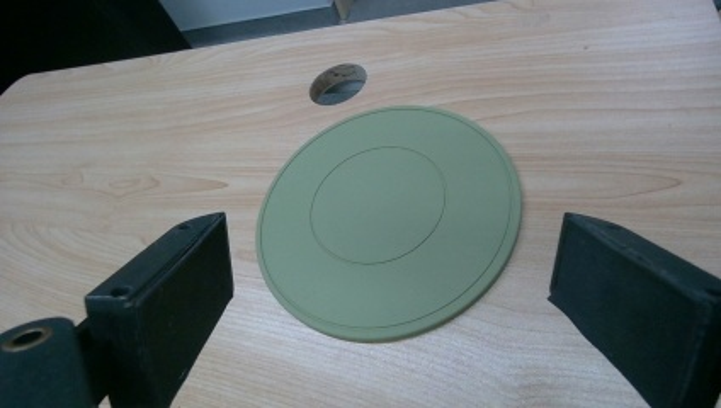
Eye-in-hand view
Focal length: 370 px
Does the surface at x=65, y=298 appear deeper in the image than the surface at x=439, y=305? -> Yes
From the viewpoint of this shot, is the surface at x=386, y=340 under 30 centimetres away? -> Yes
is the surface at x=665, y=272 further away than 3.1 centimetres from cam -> Yes
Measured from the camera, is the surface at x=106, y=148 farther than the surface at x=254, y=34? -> No
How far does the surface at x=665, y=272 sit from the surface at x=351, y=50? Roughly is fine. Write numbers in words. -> Thirty centimetres
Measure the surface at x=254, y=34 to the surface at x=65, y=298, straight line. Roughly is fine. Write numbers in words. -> One hundred sixty-one centimetres
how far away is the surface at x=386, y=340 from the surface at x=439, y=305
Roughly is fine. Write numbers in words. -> Three centimetres
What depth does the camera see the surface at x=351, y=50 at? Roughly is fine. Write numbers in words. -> Thirty-two centimetres
